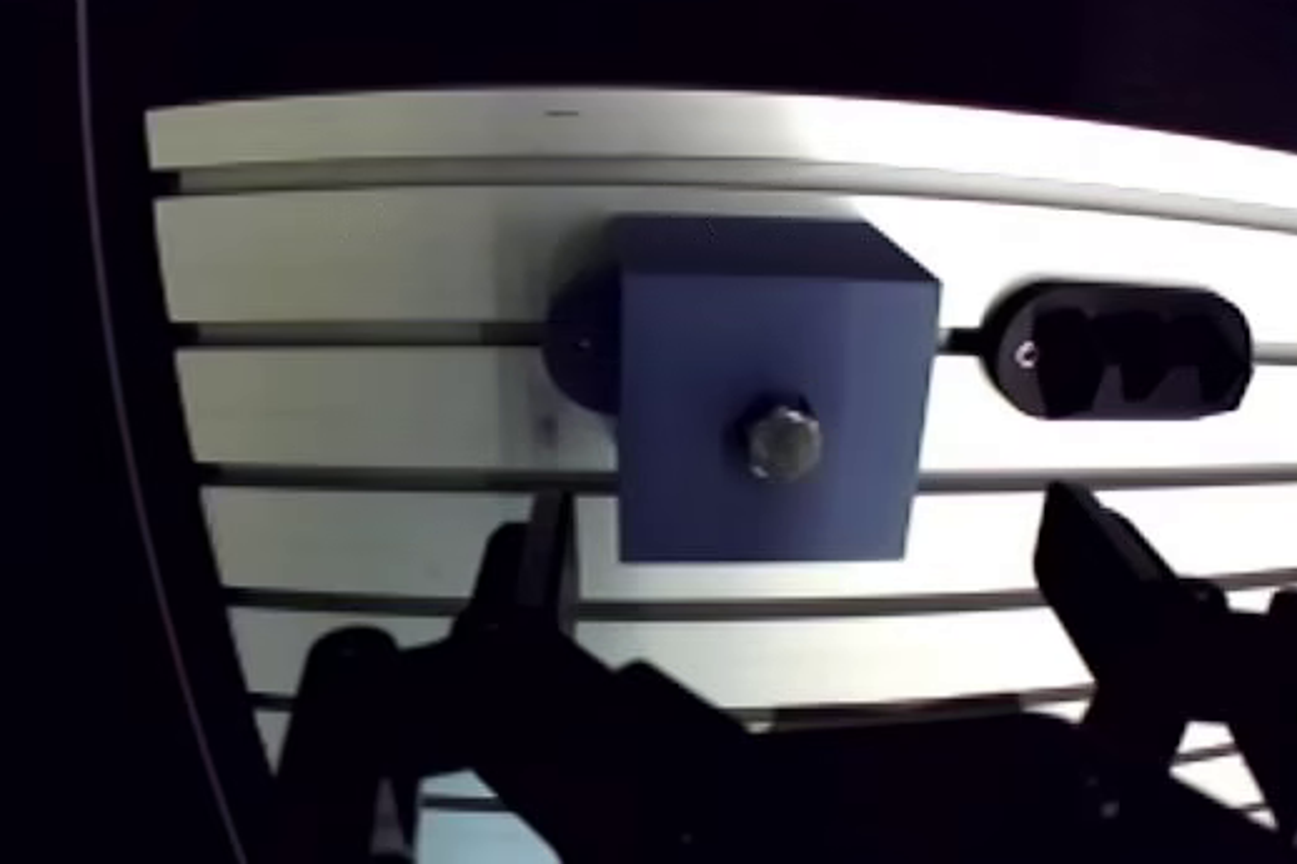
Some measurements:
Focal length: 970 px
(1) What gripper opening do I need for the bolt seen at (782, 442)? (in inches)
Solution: around 0.7 in
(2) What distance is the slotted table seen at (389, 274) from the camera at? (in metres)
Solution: around 0.281 m
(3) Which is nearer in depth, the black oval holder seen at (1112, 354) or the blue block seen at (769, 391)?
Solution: the blue block
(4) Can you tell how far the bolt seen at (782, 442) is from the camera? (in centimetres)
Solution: around 22.0 cm
